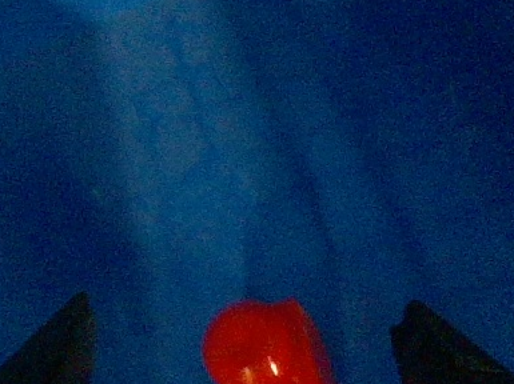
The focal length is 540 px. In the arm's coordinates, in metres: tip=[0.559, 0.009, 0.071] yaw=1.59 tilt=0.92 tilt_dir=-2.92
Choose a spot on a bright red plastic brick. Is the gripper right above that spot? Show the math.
Bright red plastic brick: at (269, 362)
Spot straight below the gripper: (281, 344)
Offset right in the image ≈ -0.004 m
Offset up in the image ≈ -0.005 m
Image right, in the arm's axes = (cos(yaw), sin(yaw)) = (cos(1.59), sin(1.59)) = (-0.019, 1.000)
Image up, in the arm's axes = (-sin(yaw), cos(yaw)) = (-1.000, -0.019)
Move = offset right * image right + offset up * image up = -0.004 * (-0.019, 1.000) + (-0.005) * (-1.000, -0.019) = (0.005, -0.004) m
New position = tip + move = (0.559, 0.009) + (0.005, -0.004) = (0.564, 0.005) m
Length of the move = sqrt(0.005^2 + (-0.004)^2) = 0.006 m
Lined up (within 0.02 m)? 0.006 < 0.02, so yes
